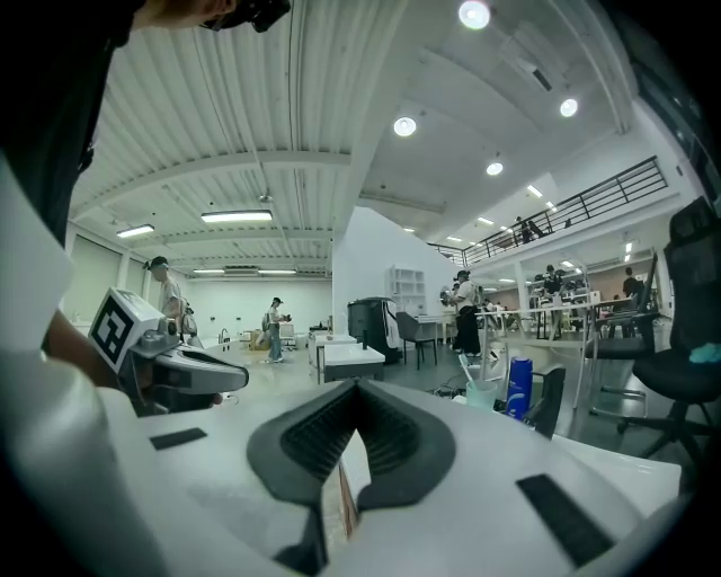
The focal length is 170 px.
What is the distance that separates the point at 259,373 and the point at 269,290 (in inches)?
98.35

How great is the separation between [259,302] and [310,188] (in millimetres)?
3497

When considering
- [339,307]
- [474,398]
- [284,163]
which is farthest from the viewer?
[339,307]

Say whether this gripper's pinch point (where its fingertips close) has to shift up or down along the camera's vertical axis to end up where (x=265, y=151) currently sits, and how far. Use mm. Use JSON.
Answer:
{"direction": "up", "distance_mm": 1580}

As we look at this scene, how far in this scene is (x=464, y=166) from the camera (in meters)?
4.162

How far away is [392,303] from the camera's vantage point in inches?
104.49

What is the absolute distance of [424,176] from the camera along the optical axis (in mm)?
4855

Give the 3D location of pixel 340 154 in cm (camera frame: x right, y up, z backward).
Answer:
(-22.2, 154.8, -156.6)

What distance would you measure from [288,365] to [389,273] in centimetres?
287.4

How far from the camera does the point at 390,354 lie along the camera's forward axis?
2.482 meters

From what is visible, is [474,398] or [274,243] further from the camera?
[274,243]

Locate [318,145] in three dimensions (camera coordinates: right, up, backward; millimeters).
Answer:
(-449, 1571, -1430)

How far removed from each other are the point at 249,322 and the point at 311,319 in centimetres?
175.9

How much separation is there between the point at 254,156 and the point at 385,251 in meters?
3.002

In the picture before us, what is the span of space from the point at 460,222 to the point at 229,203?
25.705 feet

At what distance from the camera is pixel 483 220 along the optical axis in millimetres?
6267

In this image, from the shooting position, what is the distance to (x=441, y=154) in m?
3.901

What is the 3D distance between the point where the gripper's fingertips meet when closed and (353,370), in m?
1.024

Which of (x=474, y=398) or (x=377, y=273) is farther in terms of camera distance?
(x=377, y=273)

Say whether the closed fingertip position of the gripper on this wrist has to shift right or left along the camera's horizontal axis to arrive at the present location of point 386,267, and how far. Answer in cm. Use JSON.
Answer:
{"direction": "right", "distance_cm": 58.4}

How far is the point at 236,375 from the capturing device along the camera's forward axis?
161mm

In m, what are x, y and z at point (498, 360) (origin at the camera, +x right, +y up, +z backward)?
(2.031, -0.962, -2.020)

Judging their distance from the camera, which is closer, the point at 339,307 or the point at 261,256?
the point at 339,307

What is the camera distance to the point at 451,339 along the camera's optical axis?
392.1 cm

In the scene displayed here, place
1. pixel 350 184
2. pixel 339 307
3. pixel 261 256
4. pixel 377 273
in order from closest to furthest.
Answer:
1. pixel 350 184
2. pixel 339 307
3. pixel 377 273
4. pixel 261 256

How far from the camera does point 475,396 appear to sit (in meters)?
0.317

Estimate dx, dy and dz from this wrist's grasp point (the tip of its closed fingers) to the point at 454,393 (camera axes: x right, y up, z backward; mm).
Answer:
(707, -687, -968)
